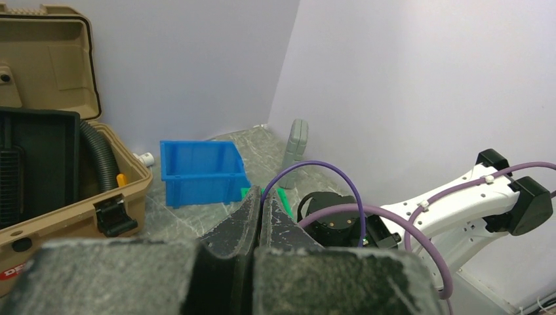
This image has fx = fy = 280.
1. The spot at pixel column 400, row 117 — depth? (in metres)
~0.820 metres
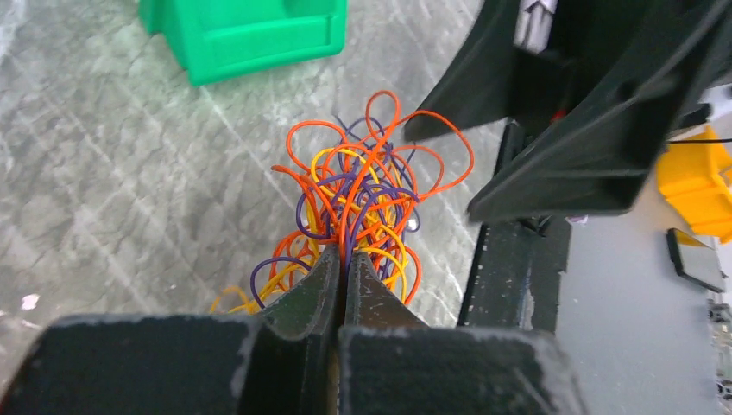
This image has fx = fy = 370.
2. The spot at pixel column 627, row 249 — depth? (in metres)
~0.506 metres
